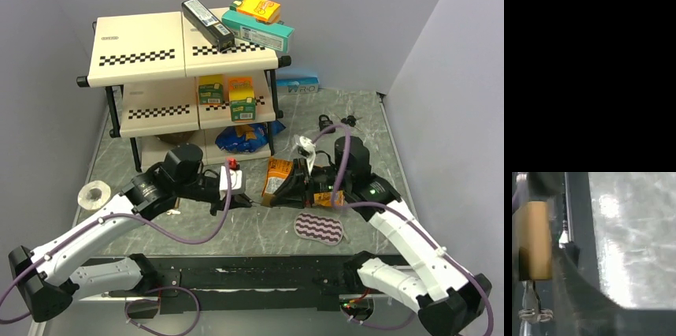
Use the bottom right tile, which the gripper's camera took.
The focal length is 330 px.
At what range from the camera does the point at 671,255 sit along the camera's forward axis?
414 millimetres

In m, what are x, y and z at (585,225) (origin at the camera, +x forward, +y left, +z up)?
(0.467, 0.013, 0.041)

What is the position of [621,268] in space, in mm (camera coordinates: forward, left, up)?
(428, -33, -18)

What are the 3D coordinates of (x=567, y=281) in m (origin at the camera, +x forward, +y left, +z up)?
(0.110, 0.009, -0.009)

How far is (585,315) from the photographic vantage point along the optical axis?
3.03 inches

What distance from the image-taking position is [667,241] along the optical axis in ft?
1.379

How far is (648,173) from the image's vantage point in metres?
0.458

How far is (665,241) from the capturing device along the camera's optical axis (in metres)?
0.422

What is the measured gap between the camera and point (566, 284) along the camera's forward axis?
10.7 cm

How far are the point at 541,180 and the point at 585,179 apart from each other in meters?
0.332

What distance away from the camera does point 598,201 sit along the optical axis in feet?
1.542

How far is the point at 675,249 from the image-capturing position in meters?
0.414

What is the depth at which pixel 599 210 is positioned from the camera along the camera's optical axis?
0.465 meters

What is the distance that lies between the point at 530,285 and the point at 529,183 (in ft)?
0.194

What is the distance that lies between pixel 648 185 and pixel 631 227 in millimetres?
64
